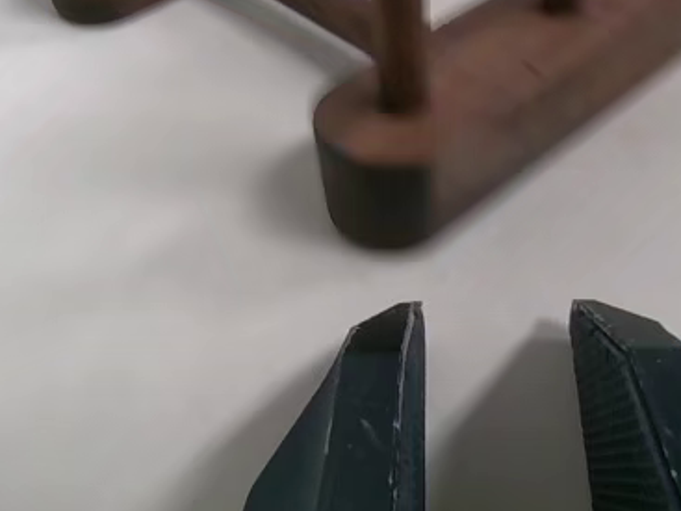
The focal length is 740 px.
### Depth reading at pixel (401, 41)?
10.8 centimetres

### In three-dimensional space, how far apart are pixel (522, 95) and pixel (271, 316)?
5.3 centimetres

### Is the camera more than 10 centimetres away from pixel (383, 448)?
No

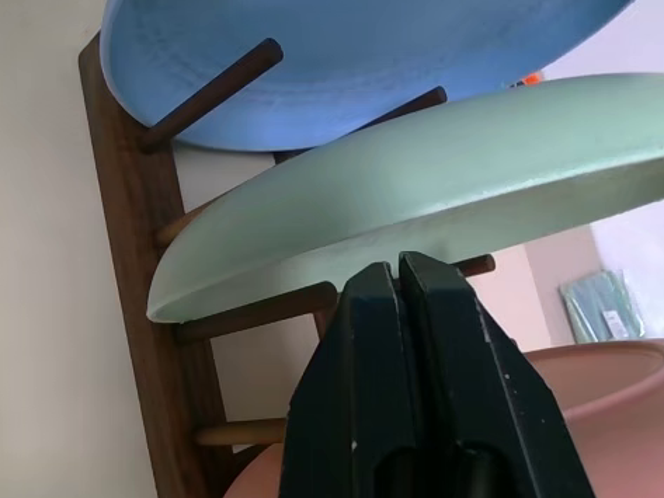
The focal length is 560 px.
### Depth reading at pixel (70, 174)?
21.8 centimetres

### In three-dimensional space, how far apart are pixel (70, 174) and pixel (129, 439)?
10.4 centimetres

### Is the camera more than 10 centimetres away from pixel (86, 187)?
Yes

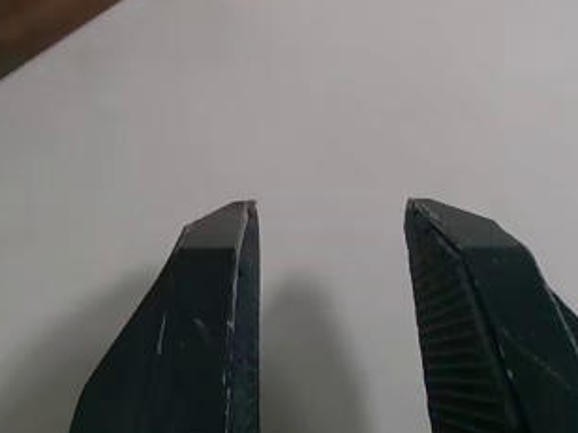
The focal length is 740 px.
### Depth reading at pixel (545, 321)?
7.1 centimetres

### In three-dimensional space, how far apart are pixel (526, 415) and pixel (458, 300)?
1.6 centimetres

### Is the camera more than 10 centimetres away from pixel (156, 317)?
No

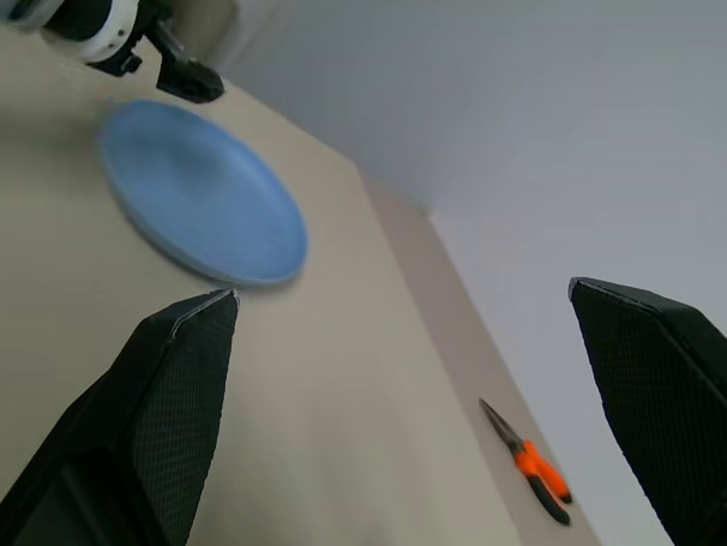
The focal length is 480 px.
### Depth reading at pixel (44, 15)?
23.4 centimetres

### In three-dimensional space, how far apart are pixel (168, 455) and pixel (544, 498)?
52.6 centimetres

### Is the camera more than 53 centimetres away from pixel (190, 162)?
No

